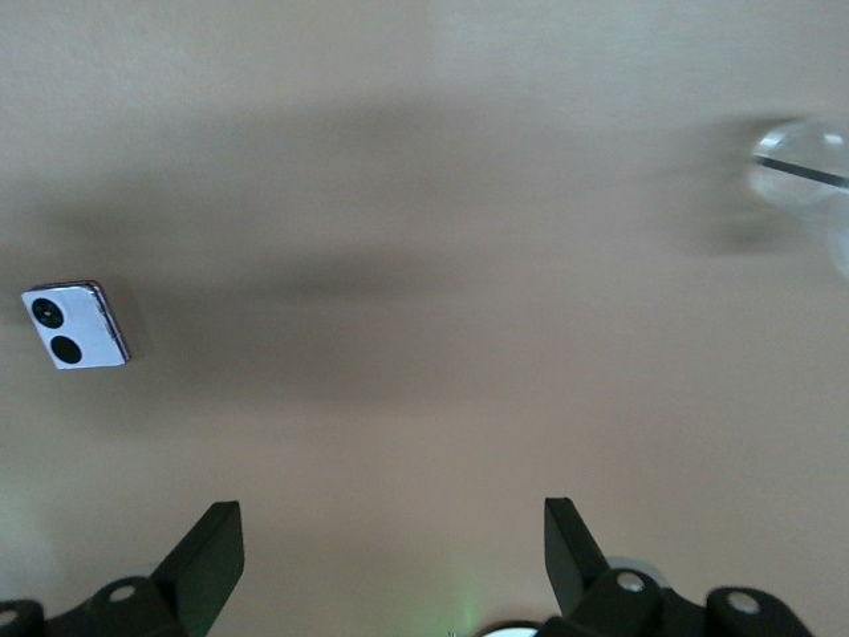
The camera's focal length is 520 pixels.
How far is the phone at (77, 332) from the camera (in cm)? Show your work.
Real span ≈ 8.6 cm
Edge pixels: (57, 284), (93, 367)
Span in pixels = √((93 − 57)² + (367 − 284)²) = 90 px
Depth = focal length × real span ÷ span in pixels = 520 × 8.6 ÷ 90 = 49.7 cm
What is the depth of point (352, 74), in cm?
37.5
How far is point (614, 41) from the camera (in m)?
0.347
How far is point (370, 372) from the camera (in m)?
0.488
